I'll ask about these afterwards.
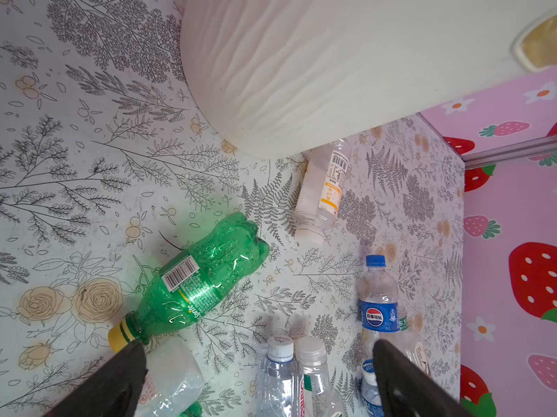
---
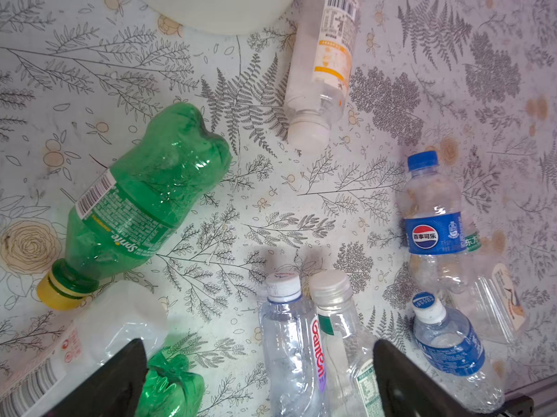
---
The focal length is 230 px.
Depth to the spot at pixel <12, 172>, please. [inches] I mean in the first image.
Around 7.0 in.

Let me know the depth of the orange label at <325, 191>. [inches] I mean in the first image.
Around 12.7 in.

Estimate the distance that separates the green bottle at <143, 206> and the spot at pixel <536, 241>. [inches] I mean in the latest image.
Around 25.8 in.

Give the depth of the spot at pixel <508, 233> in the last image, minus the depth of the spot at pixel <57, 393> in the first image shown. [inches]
9.9 in.

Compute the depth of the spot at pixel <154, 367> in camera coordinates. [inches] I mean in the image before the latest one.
Around 7.3 in.

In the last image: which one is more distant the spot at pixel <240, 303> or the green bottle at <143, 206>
The spot at pixel <240, 303>.

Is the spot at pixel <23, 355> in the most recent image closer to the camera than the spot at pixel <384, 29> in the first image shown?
No.

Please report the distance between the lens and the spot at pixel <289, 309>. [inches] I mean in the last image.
Around 8.1 in.

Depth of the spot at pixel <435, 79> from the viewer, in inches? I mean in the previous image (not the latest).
Around 5.9 in.

